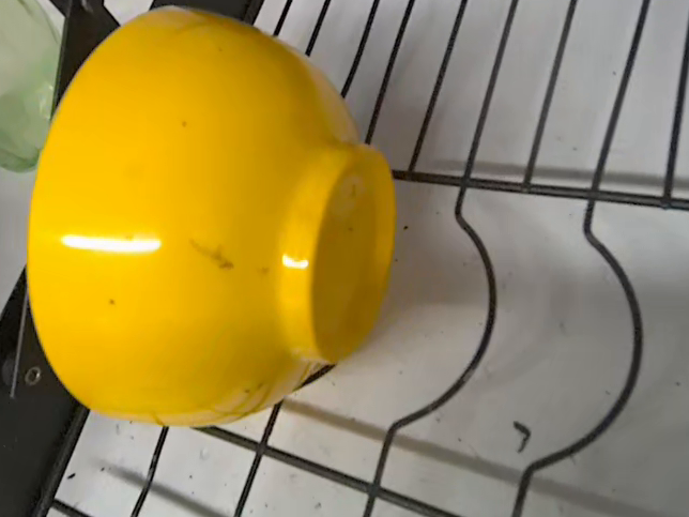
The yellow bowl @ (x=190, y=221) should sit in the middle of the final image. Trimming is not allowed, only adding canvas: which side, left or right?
left
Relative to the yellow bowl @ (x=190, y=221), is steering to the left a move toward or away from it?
toward
